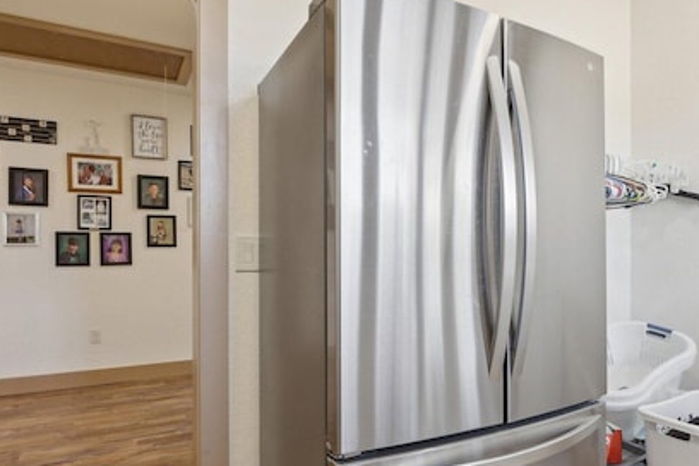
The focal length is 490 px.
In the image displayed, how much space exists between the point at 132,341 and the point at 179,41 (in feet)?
8.86

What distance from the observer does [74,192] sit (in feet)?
15.5

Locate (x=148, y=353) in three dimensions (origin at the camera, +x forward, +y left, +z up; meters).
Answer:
(4.86, 1.91, -1.19)

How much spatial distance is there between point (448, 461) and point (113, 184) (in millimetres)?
4559

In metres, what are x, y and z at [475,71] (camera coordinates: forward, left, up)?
(1.21, -0.31, 0.39)

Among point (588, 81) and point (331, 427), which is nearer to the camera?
point (331, 427)

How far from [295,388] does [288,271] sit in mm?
331

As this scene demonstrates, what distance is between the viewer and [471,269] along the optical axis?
117 cm

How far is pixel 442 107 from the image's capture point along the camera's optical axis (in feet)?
3.85

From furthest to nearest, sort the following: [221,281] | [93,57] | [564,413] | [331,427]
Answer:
[93,57]
[221,281]
[564,413]
[331,427]

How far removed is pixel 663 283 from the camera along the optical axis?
241 cm

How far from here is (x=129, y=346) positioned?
479cm

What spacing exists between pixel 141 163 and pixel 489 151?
443 cm

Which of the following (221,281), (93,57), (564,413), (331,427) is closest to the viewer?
(331,427)

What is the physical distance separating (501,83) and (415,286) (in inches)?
21.9

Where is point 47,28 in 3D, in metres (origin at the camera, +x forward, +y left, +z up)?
(3.79, 2.04, 1.38)

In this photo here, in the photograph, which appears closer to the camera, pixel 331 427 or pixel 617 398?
pixel 331 427

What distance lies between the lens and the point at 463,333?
3.76ft

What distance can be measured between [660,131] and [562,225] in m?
1.64

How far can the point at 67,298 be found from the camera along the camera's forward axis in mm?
4628

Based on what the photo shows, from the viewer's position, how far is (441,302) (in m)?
1.13

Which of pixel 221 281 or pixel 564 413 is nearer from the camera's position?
pixel 564 413

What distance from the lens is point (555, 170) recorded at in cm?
135
